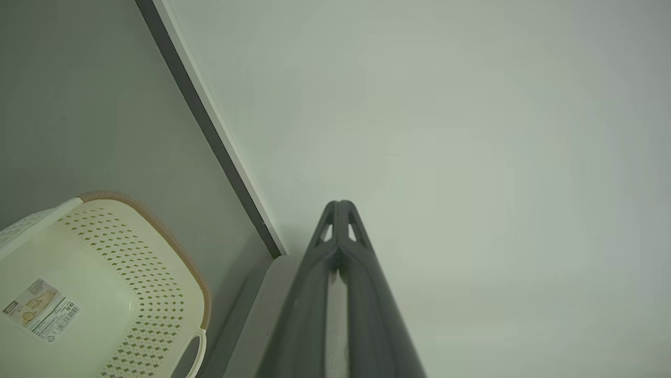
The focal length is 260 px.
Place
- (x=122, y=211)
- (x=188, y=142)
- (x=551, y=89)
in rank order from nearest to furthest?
(x=122, y=211), (x=551, y=89), (x=188, y=142)

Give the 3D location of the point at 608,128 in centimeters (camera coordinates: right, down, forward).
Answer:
(56.0, -14.7, 48.8)

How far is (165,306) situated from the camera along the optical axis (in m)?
0.440

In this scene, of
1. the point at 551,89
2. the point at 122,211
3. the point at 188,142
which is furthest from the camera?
the point at 188,142

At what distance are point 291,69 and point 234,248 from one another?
525 millimetres

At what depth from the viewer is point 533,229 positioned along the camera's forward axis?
638mm

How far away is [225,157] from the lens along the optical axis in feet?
2.226

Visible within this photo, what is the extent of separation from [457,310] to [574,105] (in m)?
0.661

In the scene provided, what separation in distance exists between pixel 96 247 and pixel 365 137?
55.3cm

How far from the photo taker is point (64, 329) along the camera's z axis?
34.8 centimetres

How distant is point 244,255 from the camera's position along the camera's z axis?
796mm

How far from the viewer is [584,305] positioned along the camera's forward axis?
0.768 metres

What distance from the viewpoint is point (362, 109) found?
1.918ft

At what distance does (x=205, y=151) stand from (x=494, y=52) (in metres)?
0.727

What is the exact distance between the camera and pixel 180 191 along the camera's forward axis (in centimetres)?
59.6

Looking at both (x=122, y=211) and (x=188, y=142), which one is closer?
(x=122, y=211)

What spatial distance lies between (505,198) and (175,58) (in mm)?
840

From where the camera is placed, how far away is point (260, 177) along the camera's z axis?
27.94 inches

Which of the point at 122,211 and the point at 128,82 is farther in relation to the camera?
the point at 128,82

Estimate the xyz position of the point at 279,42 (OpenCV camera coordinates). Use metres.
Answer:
(-0.120, -0.329, 0.518)

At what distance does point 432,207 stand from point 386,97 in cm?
33.2

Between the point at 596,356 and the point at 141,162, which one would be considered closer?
the point at 141,162

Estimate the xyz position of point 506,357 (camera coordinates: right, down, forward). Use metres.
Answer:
(0.592, 0.551, 0.849)
